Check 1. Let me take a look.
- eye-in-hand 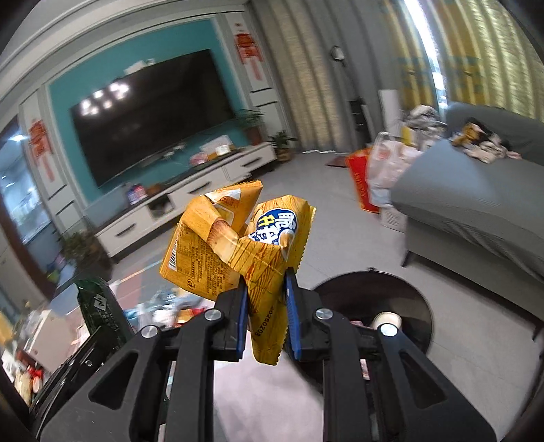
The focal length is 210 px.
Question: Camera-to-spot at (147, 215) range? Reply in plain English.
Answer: Maybe 5.7 feet.

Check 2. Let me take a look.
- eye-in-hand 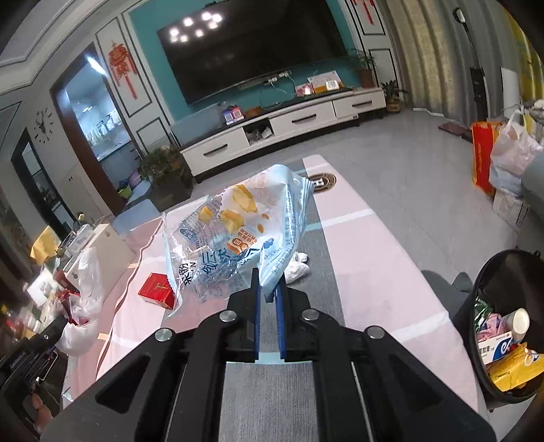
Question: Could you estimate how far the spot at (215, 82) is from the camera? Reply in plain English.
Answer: Roughly 5.4 feet.

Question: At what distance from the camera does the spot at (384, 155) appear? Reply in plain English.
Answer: Looks like 4.1 feet.

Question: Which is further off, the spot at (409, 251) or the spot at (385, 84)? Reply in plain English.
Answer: It would be the spot at (385, 84).

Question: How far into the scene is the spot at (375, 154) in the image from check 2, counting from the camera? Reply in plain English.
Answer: It's about 4.2 feet away.

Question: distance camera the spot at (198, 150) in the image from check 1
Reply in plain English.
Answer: I'd say 6.9 feet.

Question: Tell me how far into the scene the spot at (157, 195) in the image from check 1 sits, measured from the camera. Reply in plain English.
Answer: I'd say 5.7 feet.

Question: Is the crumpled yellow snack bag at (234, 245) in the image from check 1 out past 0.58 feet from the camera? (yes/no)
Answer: no

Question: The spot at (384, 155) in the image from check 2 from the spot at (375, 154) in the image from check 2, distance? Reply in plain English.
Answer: Around 0.2 feet.

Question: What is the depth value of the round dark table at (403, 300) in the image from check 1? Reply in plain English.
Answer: Its depth is about 1.0 feet.

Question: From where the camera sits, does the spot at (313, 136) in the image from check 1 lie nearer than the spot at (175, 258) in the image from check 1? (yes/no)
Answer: no

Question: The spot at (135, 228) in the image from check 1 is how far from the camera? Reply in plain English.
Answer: Approximately 5.5 feet.

